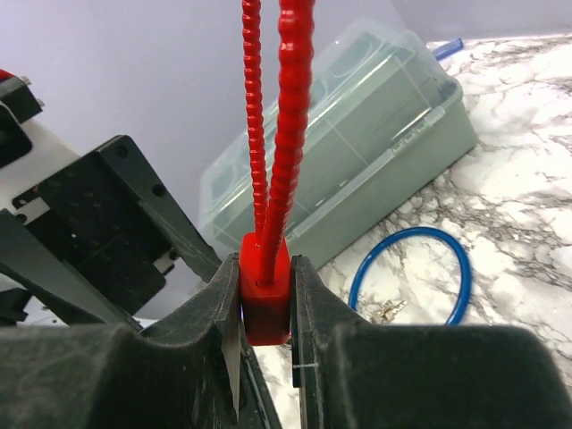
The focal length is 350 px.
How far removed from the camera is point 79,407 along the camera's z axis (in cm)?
3.4

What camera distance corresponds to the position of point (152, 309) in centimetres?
88.3

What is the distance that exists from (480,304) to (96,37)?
0.734m

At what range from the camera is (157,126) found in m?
0.711

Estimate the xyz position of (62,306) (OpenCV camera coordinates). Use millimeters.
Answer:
(-120, 47, 184)

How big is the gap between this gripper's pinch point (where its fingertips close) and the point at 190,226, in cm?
8.0

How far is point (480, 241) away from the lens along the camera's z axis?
1.450 feet

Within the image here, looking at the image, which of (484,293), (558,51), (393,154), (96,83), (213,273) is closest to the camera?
(213,273)

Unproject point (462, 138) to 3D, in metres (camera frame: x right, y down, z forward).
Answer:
(0.252, -0.114, 0.504)

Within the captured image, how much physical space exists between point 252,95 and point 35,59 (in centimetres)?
68.4

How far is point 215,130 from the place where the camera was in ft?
2.480

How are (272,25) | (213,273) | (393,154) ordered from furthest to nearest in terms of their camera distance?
(272,25) → (393,154) → (213,273)

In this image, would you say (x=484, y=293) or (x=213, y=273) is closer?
(x=213, y=273)

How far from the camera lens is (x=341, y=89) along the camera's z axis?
452mm

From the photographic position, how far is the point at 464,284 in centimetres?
41.6

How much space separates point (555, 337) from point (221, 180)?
0.474m

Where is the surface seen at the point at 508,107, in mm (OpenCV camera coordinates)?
(333, -165, 524)

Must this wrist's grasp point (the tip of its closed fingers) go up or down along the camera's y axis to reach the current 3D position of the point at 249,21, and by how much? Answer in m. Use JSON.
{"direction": "up", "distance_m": 0.080}

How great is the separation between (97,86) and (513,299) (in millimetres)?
738

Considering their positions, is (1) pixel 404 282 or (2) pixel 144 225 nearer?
(2) pixel 144 225

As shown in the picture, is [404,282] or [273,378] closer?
[404,282]

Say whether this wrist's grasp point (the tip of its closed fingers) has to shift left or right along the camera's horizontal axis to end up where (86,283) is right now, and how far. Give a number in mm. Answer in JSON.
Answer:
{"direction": "left", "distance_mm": 103}

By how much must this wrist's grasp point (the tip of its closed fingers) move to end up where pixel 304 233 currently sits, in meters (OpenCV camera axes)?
(0.029, 0.005, 0.378)

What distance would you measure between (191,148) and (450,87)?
1.692 ft

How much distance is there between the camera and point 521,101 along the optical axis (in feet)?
1.691

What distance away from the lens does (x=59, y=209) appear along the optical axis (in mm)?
201

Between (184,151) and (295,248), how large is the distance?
0.361 metres
